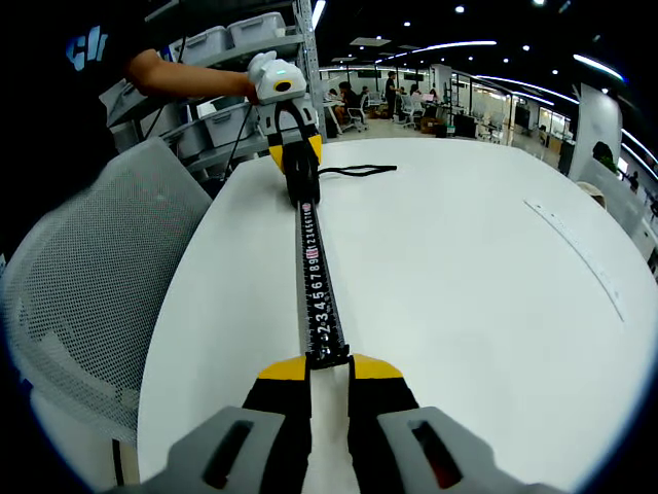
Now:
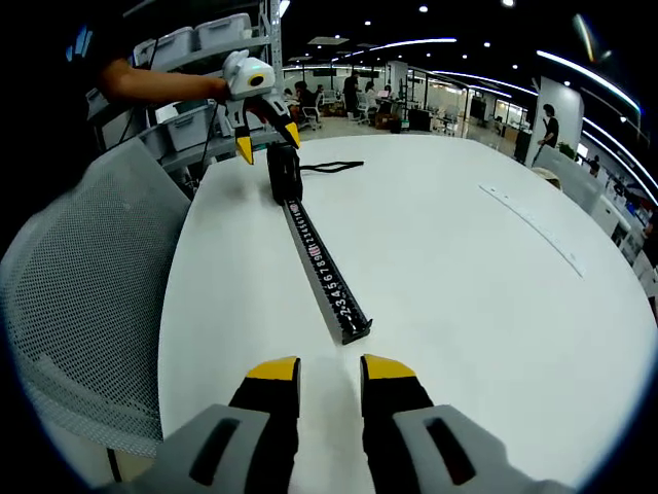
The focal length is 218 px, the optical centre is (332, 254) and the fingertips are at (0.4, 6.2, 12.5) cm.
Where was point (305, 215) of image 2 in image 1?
[315, 216]
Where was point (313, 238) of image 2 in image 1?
[315, 239]
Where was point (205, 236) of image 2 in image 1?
[220, 235]
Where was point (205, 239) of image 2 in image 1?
[219, 238]
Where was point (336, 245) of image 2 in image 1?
[354, 251]
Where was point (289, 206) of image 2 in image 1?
[301, 206]
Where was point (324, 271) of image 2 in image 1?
[315, 277]
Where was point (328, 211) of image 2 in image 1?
[354, 215]
